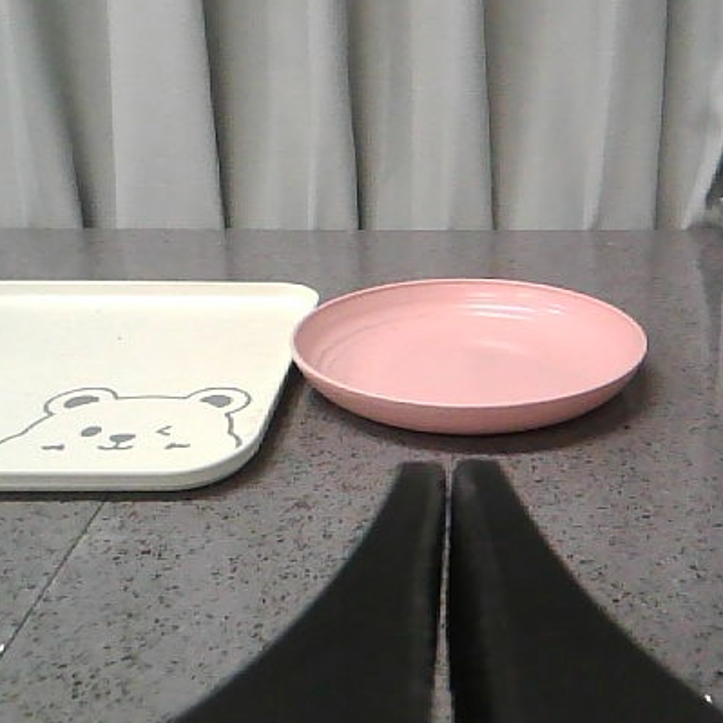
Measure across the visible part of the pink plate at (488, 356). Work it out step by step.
Actual span ≈ 18.6 cm
Endpoints: (294, 356), (642, 356)
Span in the image = 642 - 294 = 348 px
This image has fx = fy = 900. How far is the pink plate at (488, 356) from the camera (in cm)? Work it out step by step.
Depth = focal length * actual span / span in the image = 900 * 18.6 / 348 = 48.1 cm
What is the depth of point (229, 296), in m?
0.619
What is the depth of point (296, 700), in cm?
6.6
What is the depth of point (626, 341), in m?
0.504
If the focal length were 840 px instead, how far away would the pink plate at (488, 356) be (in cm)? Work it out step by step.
Depth = focal length * actual span / span in the image = 840 * 18.6 / 348 = 44.9 cm
